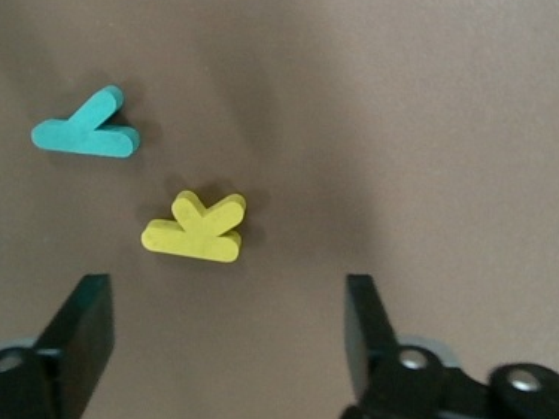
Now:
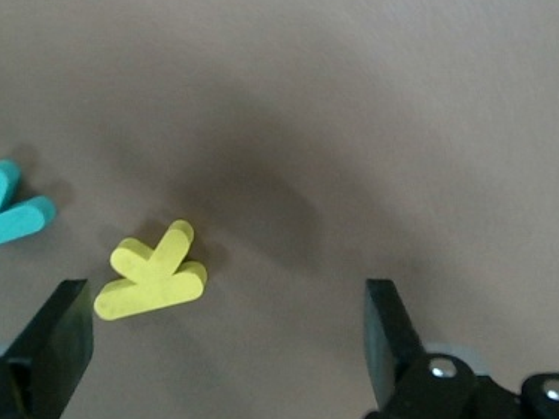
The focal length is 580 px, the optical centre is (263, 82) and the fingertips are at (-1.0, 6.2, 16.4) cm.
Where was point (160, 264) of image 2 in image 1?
[212, 224]
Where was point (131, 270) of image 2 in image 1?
[186, 219]
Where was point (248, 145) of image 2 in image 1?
[313, 154]
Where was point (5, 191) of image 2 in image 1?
[110, 114]
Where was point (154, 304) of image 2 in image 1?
[191, 253]
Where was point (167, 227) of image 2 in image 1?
[225, 196]
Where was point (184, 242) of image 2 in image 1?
[238, 215]
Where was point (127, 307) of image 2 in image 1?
[169, 246]
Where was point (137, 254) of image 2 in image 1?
[195, 208]
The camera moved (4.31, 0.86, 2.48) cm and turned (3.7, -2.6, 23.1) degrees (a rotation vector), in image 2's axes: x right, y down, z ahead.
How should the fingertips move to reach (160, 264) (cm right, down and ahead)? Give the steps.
Match in image 1: (212, 224)
Lens distortion: small
Without the rotation = (212, 224) rotated by (-3.7, 2.6, -23.1) degrees = (305, 267)
Parallax in x = 305 − 160 = 145 px
Pixels from centre = 305 − 263 = 42 px
Depth = (focal length × move right − pixels from centre × move ahead) ÷ parallax = (580 × 4.31 − 42 × 2.48) ÷ 145 = (2499.8 − 104.16) ÷ 145 = 2395.64 ÷ 145 = 16.5 cm
Right of the camera = (x − centre x) × depth ÷ focal length = (160 − 263) × 16.5 ÷ 580 = -2.9 cm
Down from the camera = (y − centre y) × depth ÷ focal length = (264 − 82) × 16.5 ÷ 580 = 5.2 cm
From the fingertips = (right, down, depth) − fingertips = (-2.9, 5.2, 16.5) − (-1.0, 6.2, 16.4) = (-1.9, -1.0, 0.1) cm
Between the fingers? maybe
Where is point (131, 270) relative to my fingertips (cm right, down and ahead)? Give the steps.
Match in image 1: (186, 219)
Lens distortion: small
Without the rotation = (186, 219) rotated by (-3.7, 2.6, -23.1) degrees = (279, 272)
Parallax in x = 279 − 131 = 148 px
Pixels from centre = 279 − 263 = 16 px
Depth = (focal length × move right − pixels from centre × move ahead) ÷ parallax = (580 × 4.31 − 16 × 2.48) ÷ 148 = (2499.8 − 39.68) ÷ 148 = 2460.12 ÷ 148 = 16.6 cm
Right of the camera = (x − centre x) × depth ÷ focal length = (131 − 263) × 16.6 ÷ 580 = -3.8 cm
Down from the camera = (y − centre y) × depth ÷ focal length = (270 − 82) × 16.6 ÷ 580 = 5.4 cm
From the fingertips = (right, down, depth) − fingertips = (-3.8, 5.4, 16.6) − (-1.0, 6.2, 16.4) = (-2.8, -0.8, 0.2) cm
Between the fingers? maybe
